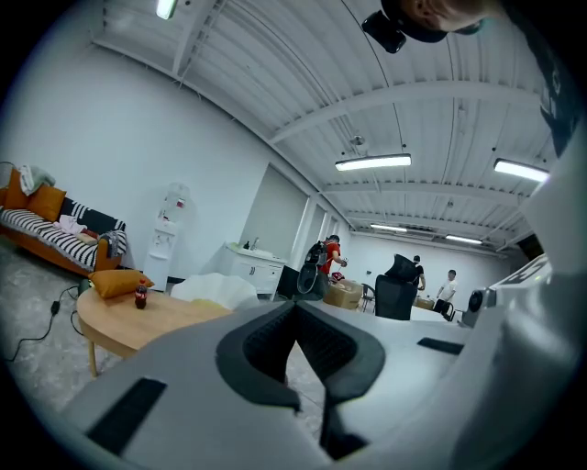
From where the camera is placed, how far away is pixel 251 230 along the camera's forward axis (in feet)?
8.020

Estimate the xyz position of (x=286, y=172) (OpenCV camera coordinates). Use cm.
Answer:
(-14.3, -134.3, 278.1)

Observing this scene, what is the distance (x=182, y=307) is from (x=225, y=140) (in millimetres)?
2237

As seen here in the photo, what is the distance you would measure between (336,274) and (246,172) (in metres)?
3.579

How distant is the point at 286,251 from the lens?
10.525 ft

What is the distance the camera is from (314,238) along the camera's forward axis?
13.167ft

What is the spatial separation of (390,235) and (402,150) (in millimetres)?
3399

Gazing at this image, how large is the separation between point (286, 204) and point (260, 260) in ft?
4.891

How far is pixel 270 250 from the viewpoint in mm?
2837

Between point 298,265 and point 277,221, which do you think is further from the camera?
point 298,265

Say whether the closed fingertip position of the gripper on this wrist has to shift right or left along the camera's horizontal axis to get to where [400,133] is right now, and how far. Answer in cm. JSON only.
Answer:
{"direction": "right", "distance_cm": 142.9}

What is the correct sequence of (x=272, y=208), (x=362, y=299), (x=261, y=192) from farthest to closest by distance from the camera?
(x=362, y=299) > (x=272, y=208) > (x=261, y=192)

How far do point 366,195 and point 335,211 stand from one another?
1.305m

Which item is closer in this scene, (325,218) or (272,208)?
(272,208)

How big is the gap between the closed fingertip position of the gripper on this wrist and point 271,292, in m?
2.409

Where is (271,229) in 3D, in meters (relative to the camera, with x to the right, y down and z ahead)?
(-0.437, -0.114, 2.801)

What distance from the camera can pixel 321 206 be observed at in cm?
387.3

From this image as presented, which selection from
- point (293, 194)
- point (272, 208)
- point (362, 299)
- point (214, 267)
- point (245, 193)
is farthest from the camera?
point (362, 299)

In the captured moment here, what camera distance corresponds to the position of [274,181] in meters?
2.671

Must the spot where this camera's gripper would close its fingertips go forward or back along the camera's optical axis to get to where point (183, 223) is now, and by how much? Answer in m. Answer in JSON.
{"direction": "forward", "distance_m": 1.471}

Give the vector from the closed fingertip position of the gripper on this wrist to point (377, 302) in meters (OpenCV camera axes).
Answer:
(0.520, 0.368, 0.636)

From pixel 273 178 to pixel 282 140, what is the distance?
742 mm

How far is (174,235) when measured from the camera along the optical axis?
129.2cm

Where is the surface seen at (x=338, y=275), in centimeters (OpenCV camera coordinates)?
(137.1, 121.8, 398.6)

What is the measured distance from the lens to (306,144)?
2244 millimetres

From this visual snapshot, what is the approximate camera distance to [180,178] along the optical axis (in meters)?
1.451
